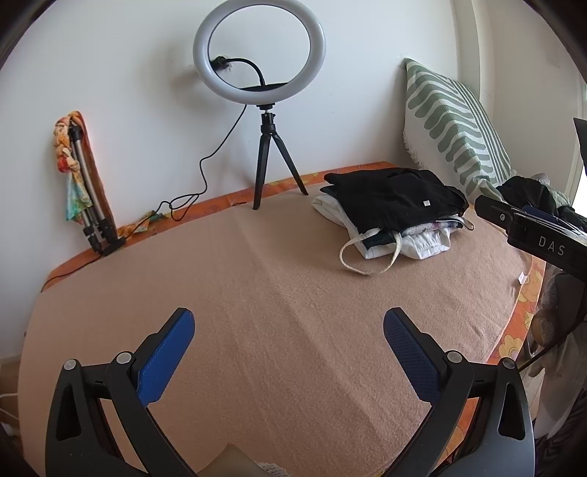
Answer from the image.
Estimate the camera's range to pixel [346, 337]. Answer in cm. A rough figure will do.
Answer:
About 24 centimeters
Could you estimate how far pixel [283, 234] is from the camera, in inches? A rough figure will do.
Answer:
About 16 inches
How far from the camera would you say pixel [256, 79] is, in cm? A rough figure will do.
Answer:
About 43 centimeters
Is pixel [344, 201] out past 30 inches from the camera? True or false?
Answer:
False
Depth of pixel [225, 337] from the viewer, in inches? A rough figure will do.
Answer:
About 10 inches
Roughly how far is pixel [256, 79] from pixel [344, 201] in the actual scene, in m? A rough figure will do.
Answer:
About 0.37 meters
